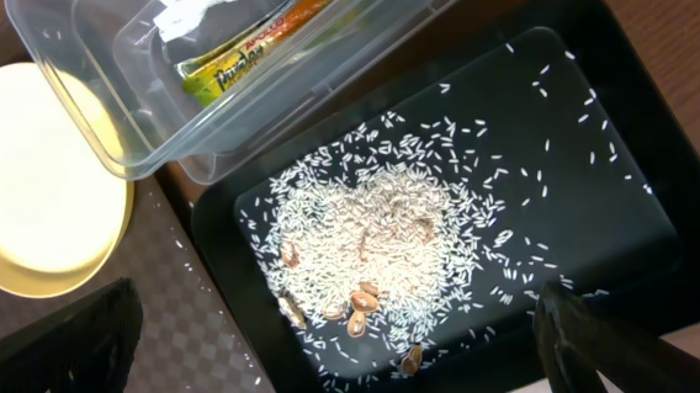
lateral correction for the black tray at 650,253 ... right
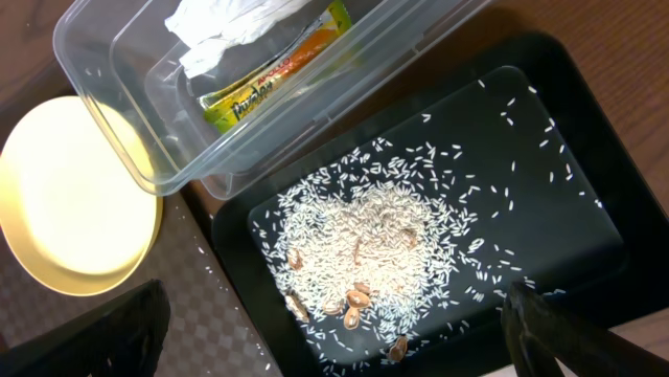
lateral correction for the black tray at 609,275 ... right
